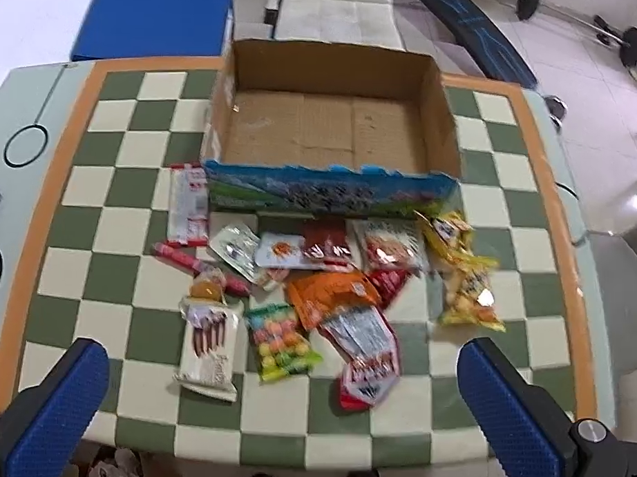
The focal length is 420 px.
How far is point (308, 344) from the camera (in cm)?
48.5
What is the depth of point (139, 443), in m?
0.437
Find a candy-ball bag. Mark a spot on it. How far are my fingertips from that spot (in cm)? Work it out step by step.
Where the fingertips would meet: at (281, 326), depth ≈ 13.1 cm
Candy-ball bag: at (281, 342), depth ≈ 48.2 cm
Ahead = object depth − fingertip depth = 48.2 − 13.1 = 35.1 cm
Right of the fingertips ≈ -0.1 cm
Down from the fingertips ≈ 11.3 cm
Total distance = √(ahead² + right² + down²) = √(35.1² + (-0.1)² + 11.3²) = 36.9 cm
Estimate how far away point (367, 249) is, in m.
0.552
